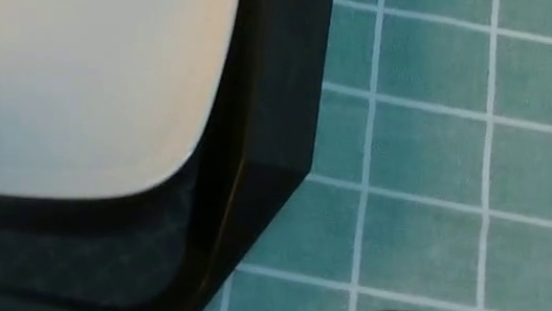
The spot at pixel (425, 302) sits 372 millimetres from the camera.
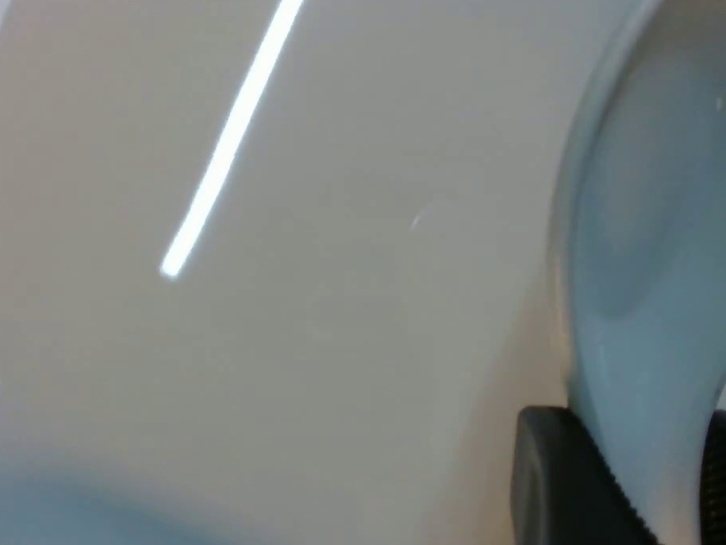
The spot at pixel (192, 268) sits 168 millimetres from the camera.
